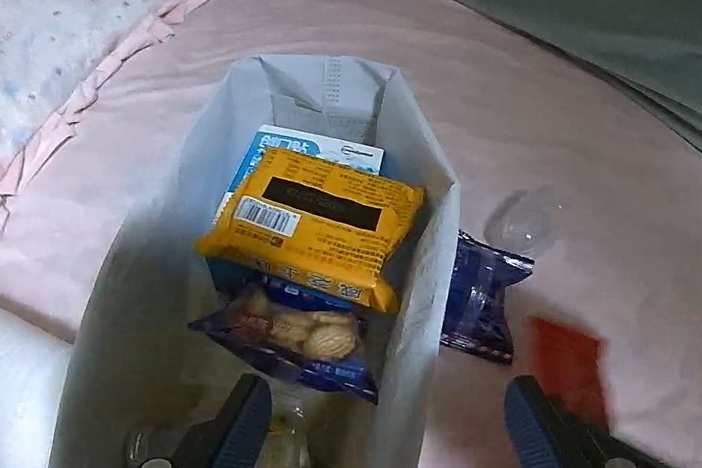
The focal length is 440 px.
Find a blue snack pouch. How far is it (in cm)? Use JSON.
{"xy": [481, 303], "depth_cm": 26.3}
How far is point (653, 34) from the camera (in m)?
0.421
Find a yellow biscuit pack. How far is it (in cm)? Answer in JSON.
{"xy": [317, 225], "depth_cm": 20.8}
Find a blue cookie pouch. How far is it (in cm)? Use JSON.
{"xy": [296, 338], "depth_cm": 19.3}
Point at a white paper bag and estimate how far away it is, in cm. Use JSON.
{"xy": [424, 317], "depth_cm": 17.1}
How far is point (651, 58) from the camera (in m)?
0.433
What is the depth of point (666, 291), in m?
0.317
